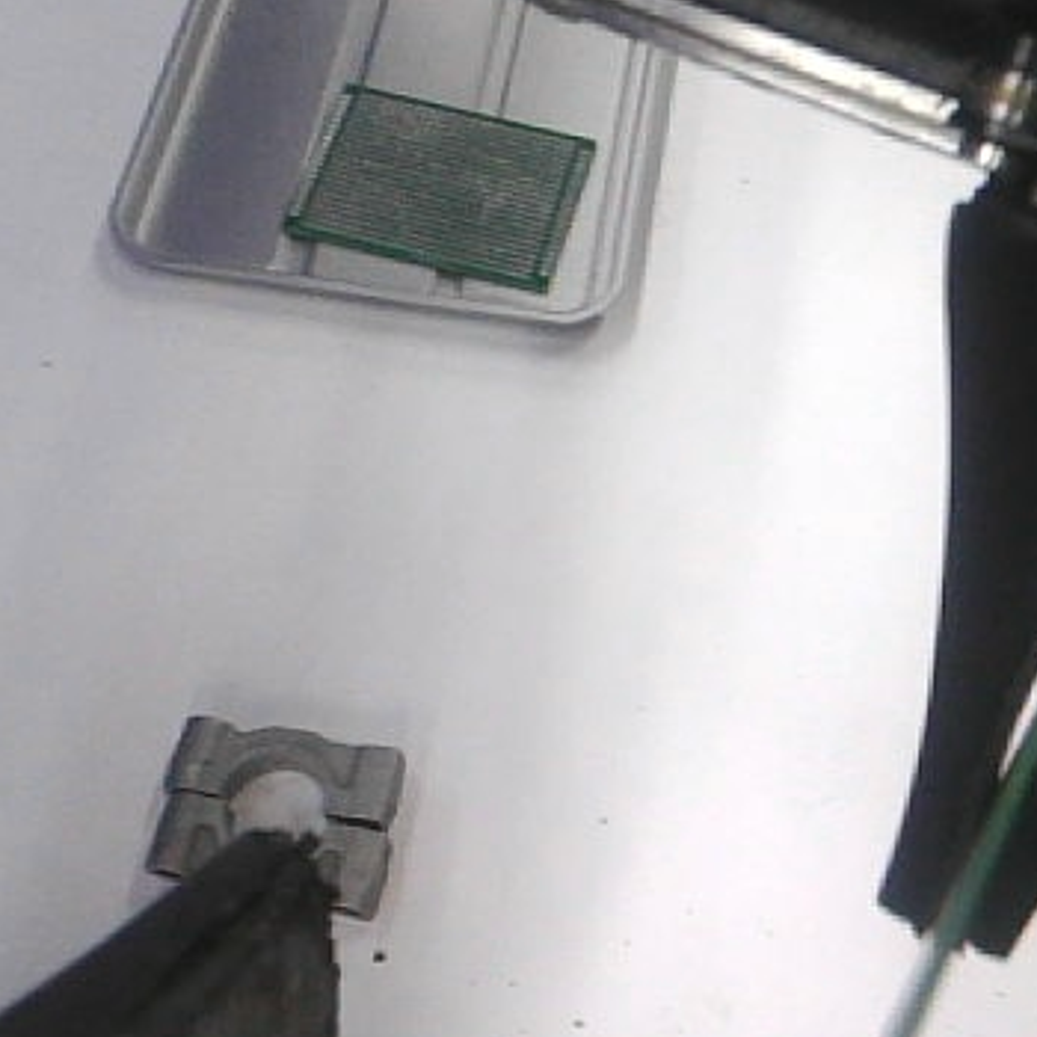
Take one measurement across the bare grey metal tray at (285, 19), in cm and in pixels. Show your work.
Physical size: about 15.3 cm
Edge pixels: (159, 83), (660, 158)
Apparent size = sqrt((660 - 159)^2 + (158 - 83)^2) = 507 px
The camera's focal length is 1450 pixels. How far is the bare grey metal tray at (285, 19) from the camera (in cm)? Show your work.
Distance from the camera = focal length * physical size / apparent size = 1450 * 15.3 / 507 = 43.8 cm
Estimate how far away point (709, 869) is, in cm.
35.0
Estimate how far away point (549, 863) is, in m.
0.35
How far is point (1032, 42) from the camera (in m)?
0.12
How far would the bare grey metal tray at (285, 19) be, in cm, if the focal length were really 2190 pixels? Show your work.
Distance from the camera = focal length * physical size / apparent size = 2190 * 15.3 / 507 = 66.1 cm
